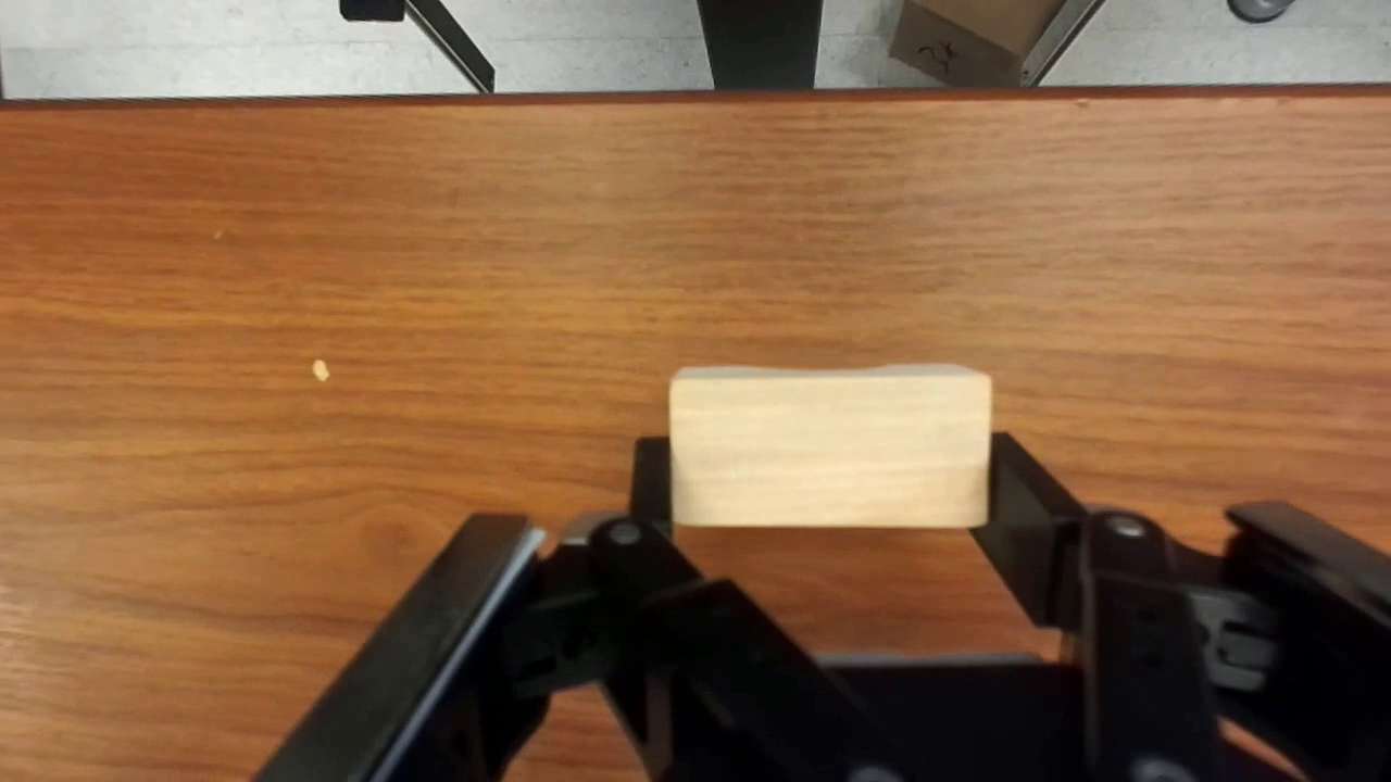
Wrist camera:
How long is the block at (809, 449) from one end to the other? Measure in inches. around 2.4 in
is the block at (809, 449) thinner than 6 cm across Yes
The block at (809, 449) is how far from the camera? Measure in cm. The camera is 15.7 cm from the block at (809, 449).
